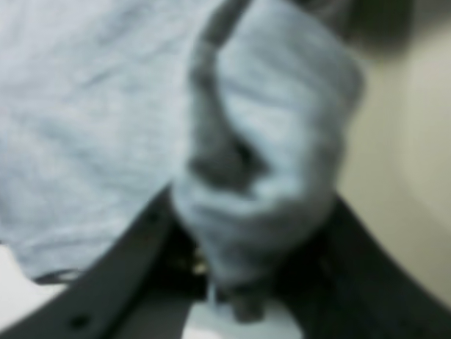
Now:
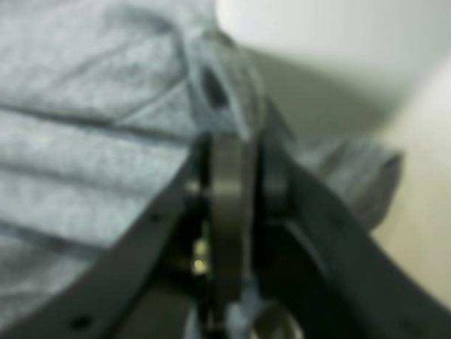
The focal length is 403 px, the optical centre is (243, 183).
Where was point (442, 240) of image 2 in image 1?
out of view
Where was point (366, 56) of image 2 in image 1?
out of view
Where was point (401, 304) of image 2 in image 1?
on the gripper
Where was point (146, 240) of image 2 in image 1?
on the gripper
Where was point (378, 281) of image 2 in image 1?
on the gripper
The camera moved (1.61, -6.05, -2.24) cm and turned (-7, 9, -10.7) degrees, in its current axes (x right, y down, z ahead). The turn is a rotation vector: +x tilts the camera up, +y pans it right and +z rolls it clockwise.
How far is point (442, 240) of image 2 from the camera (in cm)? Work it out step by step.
In image 1: out of view, so can't triangulate
Depth by eye ≈ 16.3 cm
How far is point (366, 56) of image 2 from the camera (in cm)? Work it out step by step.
In image 1: out of view, so can't triangulate
Depth by eye ≈ 16.3 cm
